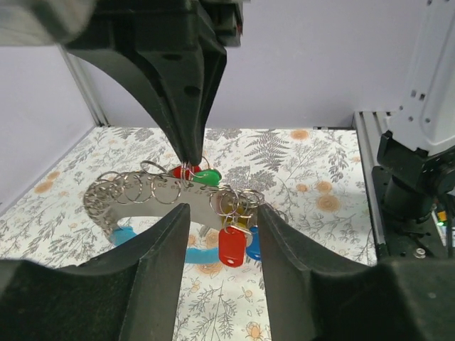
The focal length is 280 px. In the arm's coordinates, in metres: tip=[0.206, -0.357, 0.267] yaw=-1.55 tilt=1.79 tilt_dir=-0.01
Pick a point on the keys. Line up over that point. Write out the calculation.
Keys: at (232, 246)
Going straight down, the gripper lands at: (222, 208)
Gap right in the image ≈ -0.003 m
Gap up in the image ≈ 0.032 m (as if seen from straight overhead; perspective puts the point's pixel below the landing spot)
Image right, in the arm's axes = (cos(yaw), sin(yaw)) = (cos(-1.55), sin(-1.55)) = (0.021, -1.000)
Image up, in the arm's axes = (-sin(yaw), cos(yaw)) = (1.000, 0.021)
Move = gap right × image right + gap up × image up = -0.003 × (0.021, -1.000) + 0.032 × (1.000, 0.021) = (0.032, 0.004) m
Target = tip + move = (0.206, -0.357) + (0.032, 0.004) = (0.238, -0.353) m
Distance to move = √(0.032² + 0.004²) = 0.032 m
Lined up before moving (within 0.02 m)? 0.032 ≥ 0.02, so no
